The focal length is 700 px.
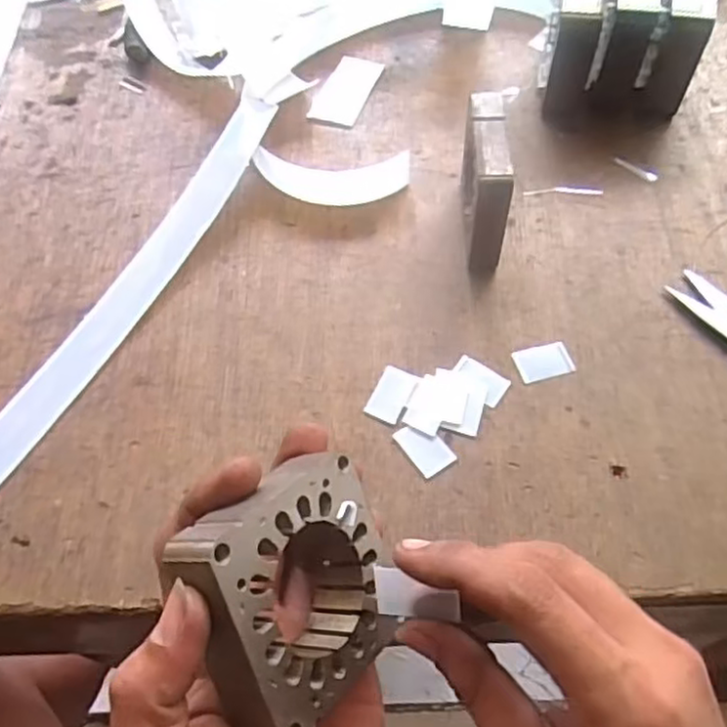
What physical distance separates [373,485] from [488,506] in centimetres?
5.9

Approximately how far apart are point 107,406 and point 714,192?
1.304 ft

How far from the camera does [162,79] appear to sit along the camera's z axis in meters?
0.52

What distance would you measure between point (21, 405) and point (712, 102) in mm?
493

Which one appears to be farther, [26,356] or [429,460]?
[26,356]

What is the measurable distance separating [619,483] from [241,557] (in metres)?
0.22

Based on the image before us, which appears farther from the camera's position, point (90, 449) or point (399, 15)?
point (399, 15)

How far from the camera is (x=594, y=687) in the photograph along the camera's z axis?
20.3 cm

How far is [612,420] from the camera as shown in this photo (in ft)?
1.22

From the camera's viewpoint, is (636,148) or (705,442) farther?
(636,148)

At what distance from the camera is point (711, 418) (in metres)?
0.37

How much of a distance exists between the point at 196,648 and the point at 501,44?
484 millimetres

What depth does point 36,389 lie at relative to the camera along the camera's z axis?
1.305ft

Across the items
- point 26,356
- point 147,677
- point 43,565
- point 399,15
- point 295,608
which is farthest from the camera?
point 399,15

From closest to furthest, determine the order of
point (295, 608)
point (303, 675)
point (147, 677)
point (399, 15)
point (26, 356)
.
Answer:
point (147, 677) < point (303, 675) < point (295, 608) < point (26, 356) < point (399, 15)

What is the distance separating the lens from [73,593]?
0.34m

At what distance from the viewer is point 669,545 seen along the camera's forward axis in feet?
1.10

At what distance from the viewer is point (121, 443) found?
37.9 cm

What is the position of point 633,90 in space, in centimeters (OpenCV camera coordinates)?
(18.4, -18.6, 47.4)

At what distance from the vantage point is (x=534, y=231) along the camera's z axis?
0.44 metres

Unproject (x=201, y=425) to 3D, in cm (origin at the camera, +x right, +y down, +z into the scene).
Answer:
(-8.9, 3.4, 38.4)

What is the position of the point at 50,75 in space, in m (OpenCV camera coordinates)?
(-0.238, -0.219, 0.531)

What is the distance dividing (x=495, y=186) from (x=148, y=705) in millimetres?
287
